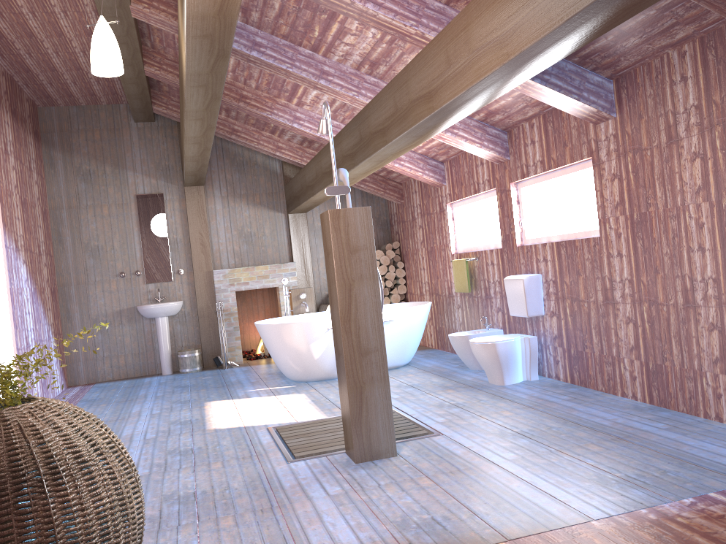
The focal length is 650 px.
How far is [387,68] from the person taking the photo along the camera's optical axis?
5.32 m

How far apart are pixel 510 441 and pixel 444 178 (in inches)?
160

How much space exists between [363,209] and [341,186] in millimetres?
329

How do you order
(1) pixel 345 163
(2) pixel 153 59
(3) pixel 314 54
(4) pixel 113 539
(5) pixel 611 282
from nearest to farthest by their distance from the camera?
1. (4) pixel 113 539
2. (5) pixel 611 282
3. (3) pixel 314 54
4. (1) pixel 345 163
5. (2) pixel 153 59

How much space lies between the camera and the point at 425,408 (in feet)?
16.3

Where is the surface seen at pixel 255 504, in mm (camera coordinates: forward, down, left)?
(3249, 1167, 539)

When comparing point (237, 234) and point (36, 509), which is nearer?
point (36, 509)

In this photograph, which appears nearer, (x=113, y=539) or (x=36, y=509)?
(x=36, y=509)

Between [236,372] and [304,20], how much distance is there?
4.53 metres

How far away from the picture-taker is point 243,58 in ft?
17.9

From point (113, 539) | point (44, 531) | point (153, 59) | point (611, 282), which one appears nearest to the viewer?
point (44, 531)

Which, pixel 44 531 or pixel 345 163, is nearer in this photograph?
pixel 44 531

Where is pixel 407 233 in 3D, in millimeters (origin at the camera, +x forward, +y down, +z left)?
(8854, -529, -608)

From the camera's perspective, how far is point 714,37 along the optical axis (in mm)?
3550

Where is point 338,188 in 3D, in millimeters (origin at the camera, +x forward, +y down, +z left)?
(4025, -522, 154)

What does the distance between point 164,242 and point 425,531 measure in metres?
6.82

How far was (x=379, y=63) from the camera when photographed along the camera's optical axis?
207 inches

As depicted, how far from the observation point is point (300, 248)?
912cm

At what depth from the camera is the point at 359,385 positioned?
376 cm

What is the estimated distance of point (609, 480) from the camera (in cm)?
307

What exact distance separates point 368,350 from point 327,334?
278 centimetres

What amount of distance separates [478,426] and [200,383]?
4.08 meters

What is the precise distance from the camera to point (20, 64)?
22.3ft
